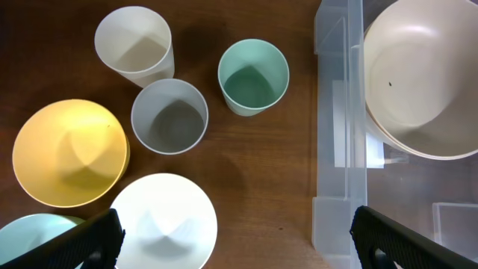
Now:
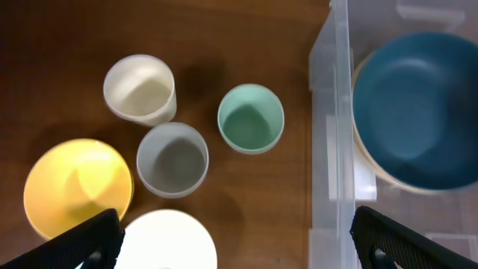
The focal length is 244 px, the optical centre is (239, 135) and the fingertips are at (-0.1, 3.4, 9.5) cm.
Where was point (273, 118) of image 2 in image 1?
[277, 77]
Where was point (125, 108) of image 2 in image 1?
[120, 66]
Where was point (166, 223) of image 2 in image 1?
[165, 186]
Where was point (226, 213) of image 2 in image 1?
[227, 179]
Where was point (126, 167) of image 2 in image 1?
[122, 131]
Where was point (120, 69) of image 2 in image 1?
[114, 22]
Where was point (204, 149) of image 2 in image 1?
[203, 107]
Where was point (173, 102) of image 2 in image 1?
[171, 60]
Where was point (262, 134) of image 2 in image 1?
[264, 95]
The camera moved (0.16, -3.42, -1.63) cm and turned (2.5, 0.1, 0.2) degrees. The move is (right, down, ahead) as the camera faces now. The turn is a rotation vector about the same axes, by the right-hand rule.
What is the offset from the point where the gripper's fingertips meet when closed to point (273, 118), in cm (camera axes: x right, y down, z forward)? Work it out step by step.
In image 1: (277, 77)
Lens distortion: small
Without the rotation = (277, 77) rotated by (-2.5, -0.1, -0.2) degrees = (276, 88)
Disparity in y = 88 - 118 = -30 px
Pixels from centre = 88 - 135 = -47 px
Depth = (focal length · move down - pixels from centre · move ahead) / disparity = (244 · (-3.42) - (-47) · (-1.63)) / (-30) = (-834.48 - 76.61) / (-30) = -911.09 / (-30) = 30.4 cm
Right of the camera = (x - centre x) · depth / focal length = (273 - 239) · 30.4 / 244 = 4.2 cm
Down from the camera = (y - centre y) · depth / focal length = (118 - 135) · 30.4 / 244 = -2.1 cm
Offset = (right, down, depth) - fingertips = (4.2, -2.1, 30.4) - (-0.1, 3.4, 9.5) = (4.3, -5.5, 20.9) cm
Would the fingertips close on that exact spot? no
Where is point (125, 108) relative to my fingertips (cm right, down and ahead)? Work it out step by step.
In image 1: (120, 66)
Lens distortion: small
Without the rotation = (120, 66) rotated by (-2.5, -0.1, -0.2) degrees = (121, 78)
Disparity in y = 78 - 108 = -30 px
Pixels from centre = 78 - 135 = -57 px
Depth = (focal length · move down - pixels from centre · move ahead) / disparity = (244 · (-3.42) - (-57) · (-1.63)) / (-30) = (-834.48 - 92.91) / (-30) = -927.39 / (-30) = 30.9 cm
Right of the camera = (x - centre x) · depth / focal length = (125 - 239) · 30.9 / 244 = -14.4 cm
Down from the camera = (y - centre y) · depth / focal length = (108 - 135) · 30.9 / 244 = -3.4 cm
Offset = (right, down, depth) - fingertips = (-14.4, -3.4, 30.9) - (-0.1, 3.4, 9.5) = (-14.3, -6.8, 21.4) cm
Would the fingertips close on that exact spot? no
